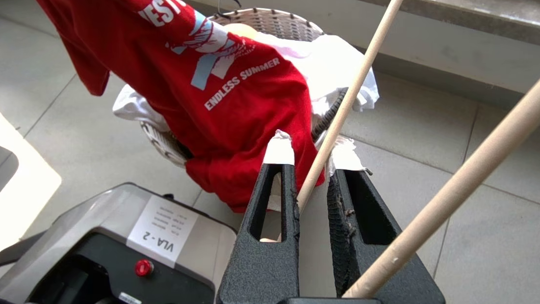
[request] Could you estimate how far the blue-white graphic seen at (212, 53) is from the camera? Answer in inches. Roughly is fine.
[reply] approx. 17 inches
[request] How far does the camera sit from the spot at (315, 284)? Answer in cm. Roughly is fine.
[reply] approx. 71 centimetres
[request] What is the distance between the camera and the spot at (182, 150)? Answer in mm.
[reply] approx. 561 millimetres
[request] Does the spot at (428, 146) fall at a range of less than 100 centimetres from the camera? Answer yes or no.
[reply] yes
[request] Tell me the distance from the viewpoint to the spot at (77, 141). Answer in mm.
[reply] approx. 957 millimetres
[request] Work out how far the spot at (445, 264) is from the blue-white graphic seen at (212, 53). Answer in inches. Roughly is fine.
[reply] approx. 26 inches
